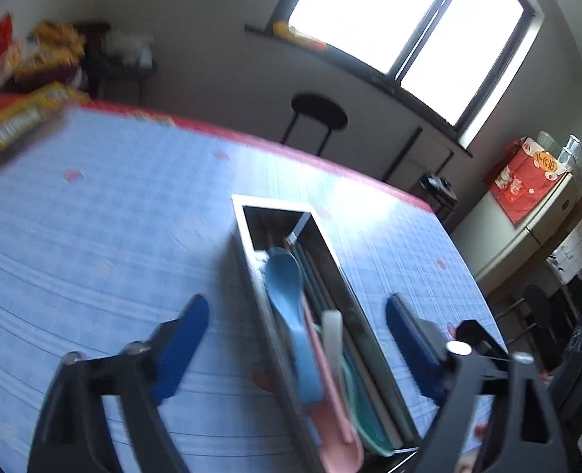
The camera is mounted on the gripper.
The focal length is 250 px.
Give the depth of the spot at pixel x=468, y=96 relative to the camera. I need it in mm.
1179 mm

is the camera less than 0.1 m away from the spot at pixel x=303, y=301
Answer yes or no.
no

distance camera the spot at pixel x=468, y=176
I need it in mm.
1460 mm

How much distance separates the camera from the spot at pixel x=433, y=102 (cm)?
123 cm

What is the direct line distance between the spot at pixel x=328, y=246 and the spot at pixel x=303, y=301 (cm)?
7 cm

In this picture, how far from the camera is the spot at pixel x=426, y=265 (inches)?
16 in

